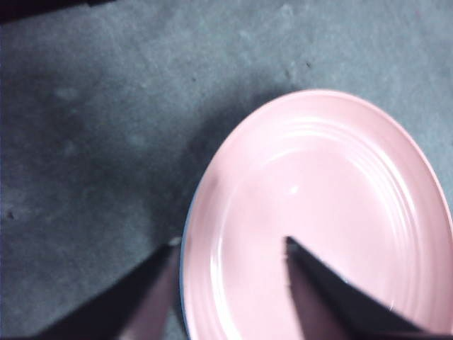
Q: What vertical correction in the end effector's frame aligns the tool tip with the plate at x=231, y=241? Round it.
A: Shift 3 centimeters down.
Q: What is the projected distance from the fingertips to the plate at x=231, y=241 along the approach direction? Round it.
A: That'd be 6 centimeters.
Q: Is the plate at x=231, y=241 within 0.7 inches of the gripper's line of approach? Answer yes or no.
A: no
